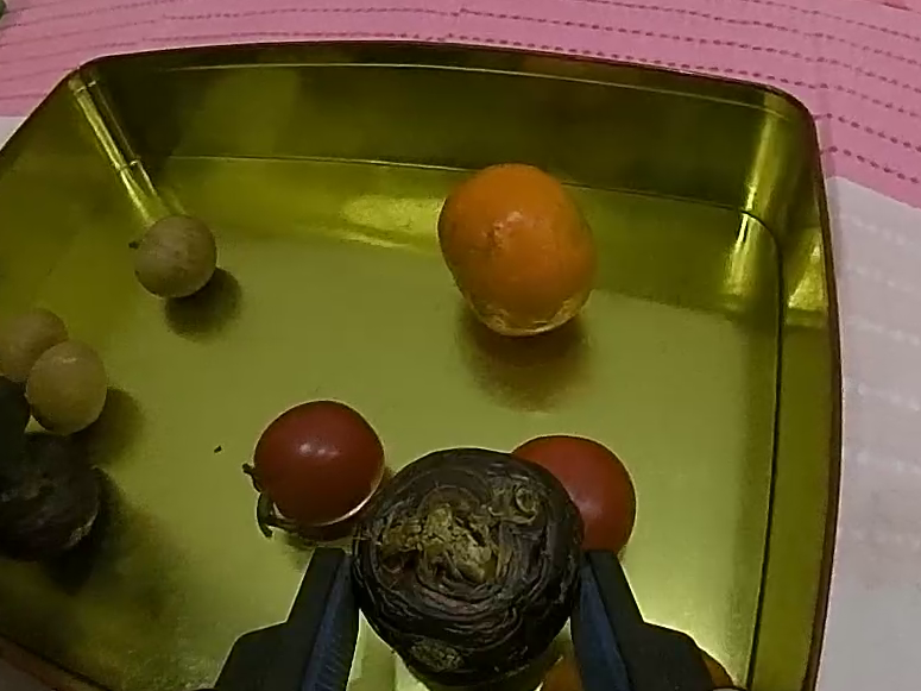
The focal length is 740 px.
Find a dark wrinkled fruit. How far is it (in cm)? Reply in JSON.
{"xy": [468, 548], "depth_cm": 10.8}
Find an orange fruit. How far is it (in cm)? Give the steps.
Pixel: (515, 237)
Endpoints: (480, 170), (557, 325)
Span in the image = sqrt((557 - 480)**2 + (325 - 170)**2) = 173 px
Actual span ~ 4.1 cm
Distance from the camera = focal length * actual span / span in the image = 740 * 4.1 / 173 = 17.5 cm
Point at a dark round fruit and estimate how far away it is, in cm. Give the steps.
Pixel: (317, 468)
Endpoints: (266, 498), (371, 428)
Span in the image = sqrt((371 - 266)**2 + (498 - 428)**2) = 126 px
Actual span ~ 2.8 cm
Distance from the camera = focal length * actual span / span in the image = 740 * 2.8 / 126 = 16.4 cm
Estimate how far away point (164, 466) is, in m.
0.185
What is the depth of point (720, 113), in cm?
17.5
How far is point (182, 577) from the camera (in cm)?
16.9
